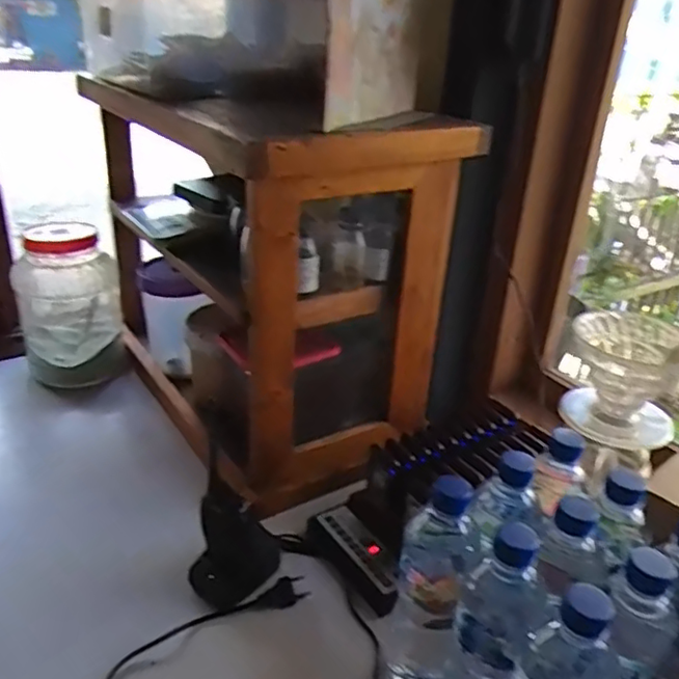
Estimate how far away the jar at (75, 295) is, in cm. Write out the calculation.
Edges: (57, 221), (78, 389)
Actual size ~ 26.5 cm
Size in the image = sqrt((78 - 57)**2 + (389 - 221)**2) = 169 px
Focal length ~ 650 px
Distance from the camera = focal length * actual size / size in the image = 650 * 26.5 / 169 = 101.9 cm
